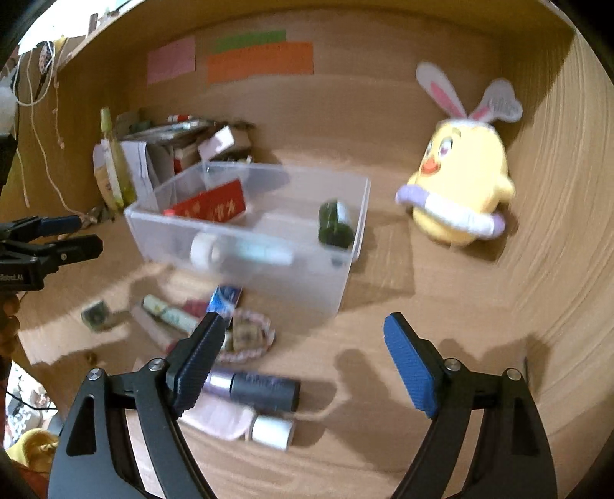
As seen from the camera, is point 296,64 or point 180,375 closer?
point 180,375

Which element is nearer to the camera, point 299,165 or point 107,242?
point 107,242

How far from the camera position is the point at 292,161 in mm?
418

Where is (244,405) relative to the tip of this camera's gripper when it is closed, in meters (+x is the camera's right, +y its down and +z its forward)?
(-0.038, 0.061, -0.001)

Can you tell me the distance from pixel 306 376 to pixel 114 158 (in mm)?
451

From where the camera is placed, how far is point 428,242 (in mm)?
301

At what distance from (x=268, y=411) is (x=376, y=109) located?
0.42 meters

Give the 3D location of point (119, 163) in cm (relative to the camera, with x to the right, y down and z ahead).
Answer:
(-33.3, -16.7, 31.4)

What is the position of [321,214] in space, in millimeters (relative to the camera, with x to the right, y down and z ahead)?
(23, -49, 281)

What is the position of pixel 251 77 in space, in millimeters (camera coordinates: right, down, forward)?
(-90, -318, 330)

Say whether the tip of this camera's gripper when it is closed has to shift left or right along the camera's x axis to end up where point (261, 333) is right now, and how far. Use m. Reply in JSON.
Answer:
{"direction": "left", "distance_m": 0.034}

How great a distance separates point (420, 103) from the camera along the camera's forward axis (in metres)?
0.29

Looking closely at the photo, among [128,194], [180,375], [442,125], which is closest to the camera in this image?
[180,375]

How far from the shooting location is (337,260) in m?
0.17

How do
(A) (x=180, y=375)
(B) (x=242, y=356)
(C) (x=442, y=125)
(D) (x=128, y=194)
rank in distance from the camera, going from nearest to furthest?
1. (A) (x=180, y=375)
2. (B) (x=242, y=356)
3. (C) (x=442, y=125)
4. (D) (x=128, y=194)

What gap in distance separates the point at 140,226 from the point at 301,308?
7.88 inches

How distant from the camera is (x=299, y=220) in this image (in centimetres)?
33.3

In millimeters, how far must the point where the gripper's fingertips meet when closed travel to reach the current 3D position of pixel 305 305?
92

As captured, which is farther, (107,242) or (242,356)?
(107,242)

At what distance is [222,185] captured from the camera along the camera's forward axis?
0.30 meters

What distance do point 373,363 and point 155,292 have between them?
0.767 feet

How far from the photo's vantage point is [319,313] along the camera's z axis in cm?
21.5

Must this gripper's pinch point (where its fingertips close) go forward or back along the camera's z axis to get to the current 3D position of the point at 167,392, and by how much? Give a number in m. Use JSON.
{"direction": "back", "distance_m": 0.072}

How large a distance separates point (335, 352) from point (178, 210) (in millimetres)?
222

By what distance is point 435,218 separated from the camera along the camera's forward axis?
0.782 ft

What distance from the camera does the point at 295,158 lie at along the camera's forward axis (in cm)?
41.2

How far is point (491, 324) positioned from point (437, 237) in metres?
0.14
